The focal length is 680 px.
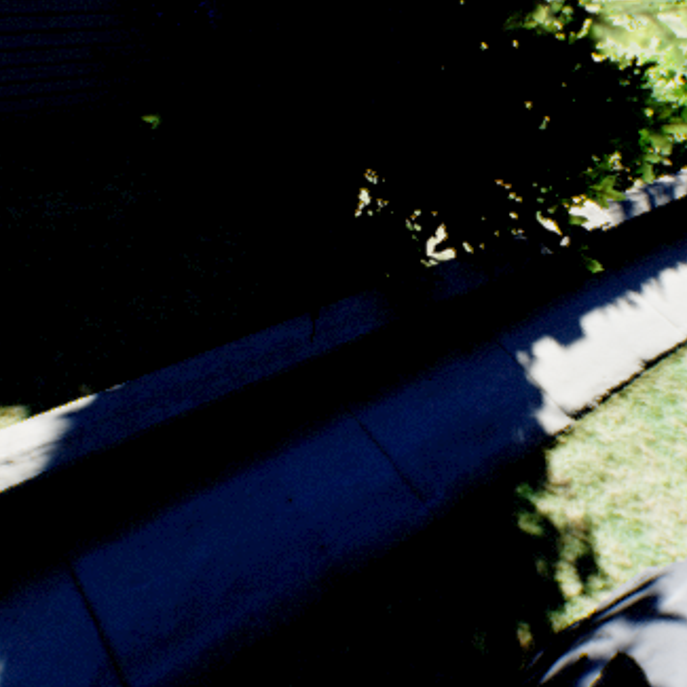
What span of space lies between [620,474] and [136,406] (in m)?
4.02

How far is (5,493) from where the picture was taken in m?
3.91

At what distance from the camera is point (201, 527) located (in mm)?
4691

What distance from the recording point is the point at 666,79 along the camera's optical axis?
8.47 metres

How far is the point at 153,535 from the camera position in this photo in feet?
15.1

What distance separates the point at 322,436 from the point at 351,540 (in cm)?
83

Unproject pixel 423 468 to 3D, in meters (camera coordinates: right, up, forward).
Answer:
(0.66, -0.96, 5.37)

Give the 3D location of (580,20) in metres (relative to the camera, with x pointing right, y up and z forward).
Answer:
(1.93, 2.62, 5.10)

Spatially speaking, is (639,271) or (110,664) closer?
(110,664)

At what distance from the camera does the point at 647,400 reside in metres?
6.45

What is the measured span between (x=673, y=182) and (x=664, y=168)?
238cm

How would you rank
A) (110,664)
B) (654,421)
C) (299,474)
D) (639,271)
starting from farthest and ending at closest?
(639,271), (654,421), (299,474), (110,664)

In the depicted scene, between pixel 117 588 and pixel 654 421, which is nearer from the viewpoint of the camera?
pixel 117 588

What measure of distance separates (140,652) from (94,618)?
337 mm

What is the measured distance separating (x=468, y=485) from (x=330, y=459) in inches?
43.7

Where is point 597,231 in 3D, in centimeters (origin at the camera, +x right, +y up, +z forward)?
(269, 119, 682)

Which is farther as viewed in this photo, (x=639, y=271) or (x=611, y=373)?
(x=639, y=271)

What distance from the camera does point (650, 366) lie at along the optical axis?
6778 mm

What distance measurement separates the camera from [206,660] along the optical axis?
4212 mm

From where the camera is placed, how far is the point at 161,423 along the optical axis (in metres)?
4.36

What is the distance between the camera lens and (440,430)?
565 centimetres

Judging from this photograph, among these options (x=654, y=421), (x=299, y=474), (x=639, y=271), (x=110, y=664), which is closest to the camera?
(x=110, y=664)

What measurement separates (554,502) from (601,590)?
0.72 m
